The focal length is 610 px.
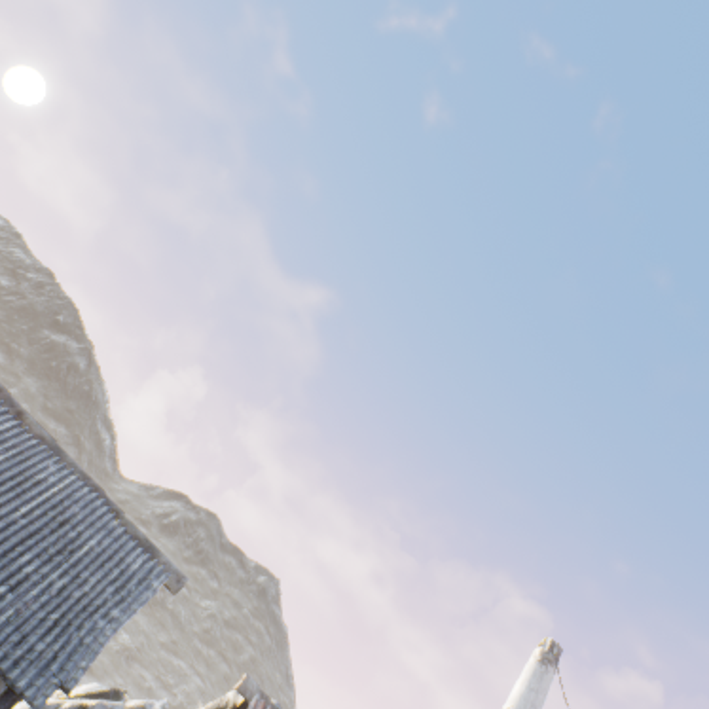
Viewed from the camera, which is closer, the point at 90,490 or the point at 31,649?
the point at 31,649

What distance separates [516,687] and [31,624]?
12.7 m

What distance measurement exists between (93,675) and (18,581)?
2245 inches

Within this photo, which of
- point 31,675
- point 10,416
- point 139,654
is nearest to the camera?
point 31,675

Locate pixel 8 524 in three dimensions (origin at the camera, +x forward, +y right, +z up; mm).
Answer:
(11600, -6176, -2981)

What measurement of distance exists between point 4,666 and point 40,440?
15.6 ft

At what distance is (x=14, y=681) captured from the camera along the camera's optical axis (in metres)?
9.90

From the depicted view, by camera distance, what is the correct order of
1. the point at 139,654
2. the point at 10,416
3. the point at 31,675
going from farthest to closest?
the point at 139,654 → the point at 10,416 → the point at 31,675

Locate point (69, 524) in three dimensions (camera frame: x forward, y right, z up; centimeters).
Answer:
(1256, -554, -325)

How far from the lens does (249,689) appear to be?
14.2 metres

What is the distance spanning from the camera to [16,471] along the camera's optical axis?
12.5 meters

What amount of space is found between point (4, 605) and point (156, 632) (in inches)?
3189

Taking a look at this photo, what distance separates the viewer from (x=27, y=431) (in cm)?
1339

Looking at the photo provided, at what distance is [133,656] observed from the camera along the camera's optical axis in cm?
7037

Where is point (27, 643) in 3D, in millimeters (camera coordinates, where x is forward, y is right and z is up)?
(10425, -5176, -4552)

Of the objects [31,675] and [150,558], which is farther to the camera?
[150,558]

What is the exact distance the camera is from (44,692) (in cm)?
1013

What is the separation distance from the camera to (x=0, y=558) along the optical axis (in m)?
11.1

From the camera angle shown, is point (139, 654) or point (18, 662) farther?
point (139, 654)

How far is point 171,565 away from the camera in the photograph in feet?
44.9

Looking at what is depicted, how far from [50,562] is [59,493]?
154cm

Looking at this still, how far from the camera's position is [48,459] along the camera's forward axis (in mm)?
13286

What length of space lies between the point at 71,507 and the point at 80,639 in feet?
8.90
